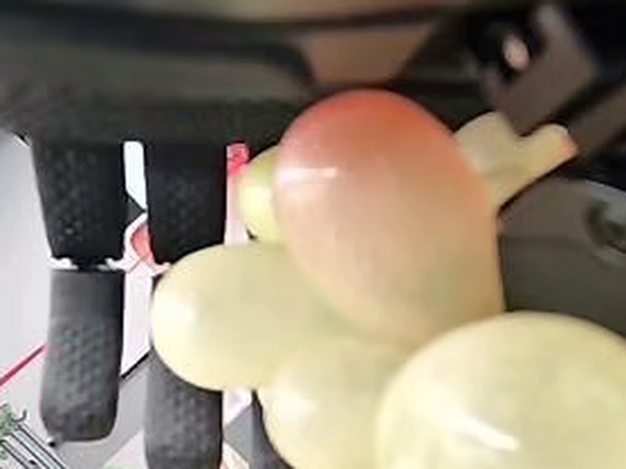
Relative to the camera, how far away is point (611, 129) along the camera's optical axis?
0.07m

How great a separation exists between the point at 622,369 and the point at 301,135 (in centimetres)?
3.9

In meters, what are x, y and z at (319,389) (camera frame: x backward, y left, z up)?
(-0.077, -0.001, -0.018)

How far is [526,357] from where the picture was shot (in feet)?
0.20

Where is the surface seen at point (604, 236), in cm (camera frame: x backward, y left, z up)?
(-6.6, -2.6, -0.1)

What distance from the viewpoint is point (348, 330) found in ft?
0.27

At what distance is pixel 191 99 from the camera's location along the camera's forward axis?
7.2 cm

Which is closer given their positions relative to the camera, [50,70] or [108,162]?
[50,70]

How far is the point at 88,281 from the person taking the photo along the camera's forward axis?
0.411 ft

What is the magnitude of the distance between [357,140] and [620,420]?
0.118 feet

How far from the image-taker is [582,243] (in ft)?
0.22

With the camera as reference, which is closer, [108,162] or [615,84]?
[615,84]

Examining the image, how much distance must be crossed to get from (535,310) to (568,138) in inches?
0.68

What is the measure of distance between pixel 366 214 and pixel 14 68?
3.6 cm

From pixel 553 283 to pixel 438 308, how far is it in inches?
0.44

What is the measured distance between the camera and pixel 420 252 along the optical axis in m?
0.07

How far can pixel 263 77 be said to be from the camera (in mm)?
68

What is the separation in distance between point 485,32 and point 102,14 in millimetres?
33

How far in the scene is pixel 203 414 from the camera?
12.0cm

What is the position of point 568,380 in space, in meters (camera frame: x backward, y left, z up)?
(-0.061, -0.022, -0.013)

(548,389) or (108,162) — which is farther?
(108,162)
